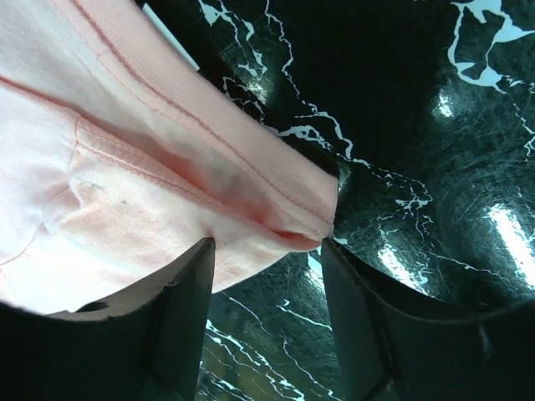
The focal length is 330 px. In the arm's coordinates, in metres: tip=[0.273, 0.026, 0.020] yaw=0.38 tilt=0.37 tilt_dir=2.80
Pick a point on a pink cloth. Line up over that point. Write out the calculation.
Pink cloth: pixel (130, 162)
Spot straight below the gripper: (266, 246)
Gap right in the picture ≈ -0.058 m
Gap up in the picture ≈ 0.037 m
Picture right, in the arm's axes = (cos(yaw), sin(yaw)) = (cos(0.38), sin(0.38)) = (0.929, 0.371)
Picture up, in the arm's axes = (-sin(yaw), cos(yaw)) = (-0.371, 0.929)
Move = gap right * picture right + gap up * picture up = -0.058 * (0.929, 0.371) + 0.037 * (-0.371, 0.929) = (-0.068, 0.013) m
New position = tip + move = (0.273, 0.026) + (-0.068, 0.013) = (0.205, 0.039) m
Distance to move = sqrt((-0.068)^2 + 0.013^2) = 0.069 m
Lined up before moving (within 0.02 m)? 0.069 >= 0.02, so no
